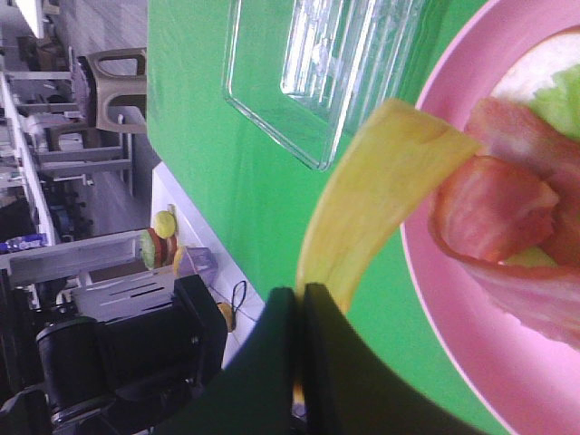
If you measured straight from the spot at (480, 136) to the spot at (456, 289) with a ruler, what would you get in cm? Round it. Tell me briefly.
Straight-line distance, the spot at (480, 136) to the spot at (456, 289): 9 cm.
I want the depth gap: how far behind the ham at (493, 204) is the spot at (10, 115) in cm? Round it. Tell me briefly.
With the ham at (493, 204) set to zero depth, the spot at (10, 115) sits at 337 cm.
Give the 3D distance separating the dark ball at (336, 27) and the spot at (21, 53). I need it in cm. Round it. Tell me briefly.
I can't find the dark ball in this picture.
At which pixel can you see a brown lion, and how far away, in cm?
I can't spot any brown lion.
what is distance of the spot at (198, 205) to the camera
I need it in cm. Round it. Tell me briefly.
From where the picture was taken, the spot at (198, 205) is about 56 cm away.
